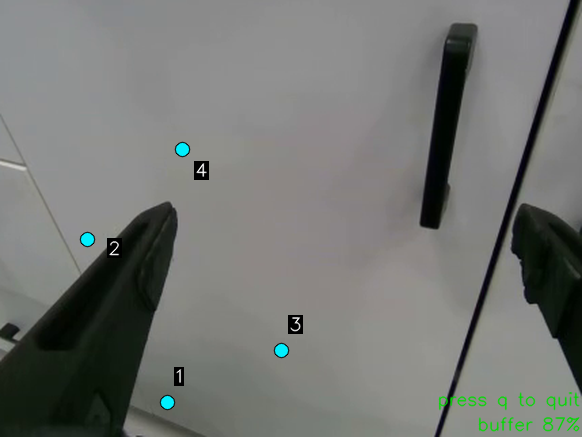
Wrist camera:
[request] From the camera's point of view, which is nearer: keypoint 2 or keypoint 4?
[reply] Keypoint 4.
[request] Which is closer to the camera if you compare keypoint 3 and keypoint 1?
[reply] Keypoint 3.
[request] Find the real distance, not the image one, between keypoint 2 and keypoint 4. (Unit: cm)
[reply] 19.2 cm.
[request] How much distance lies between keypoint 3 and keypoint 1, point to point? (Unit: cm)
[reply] 29.4 cm.
